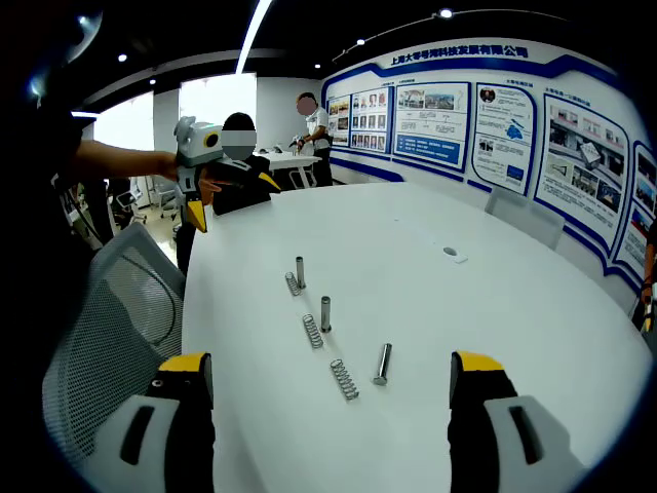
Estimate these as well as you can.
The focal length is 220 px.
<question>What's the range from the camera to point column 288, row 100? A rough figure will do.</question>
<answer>It's 3777 mm away.</answer>
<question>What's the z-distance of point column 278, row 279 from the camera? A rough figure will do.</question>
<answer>Approximately 388 mm.</answer>
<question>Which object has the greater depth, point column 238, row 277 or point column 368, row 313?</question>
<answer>I'd go with point column 238, row 277.</answer>
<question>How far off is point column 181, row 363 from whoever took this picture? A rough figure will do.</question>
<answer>It's about 79 mm away.</answer>
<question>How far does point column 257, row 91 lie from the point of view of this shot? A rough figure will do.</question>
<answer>I'd say 3400 mm.</answer>
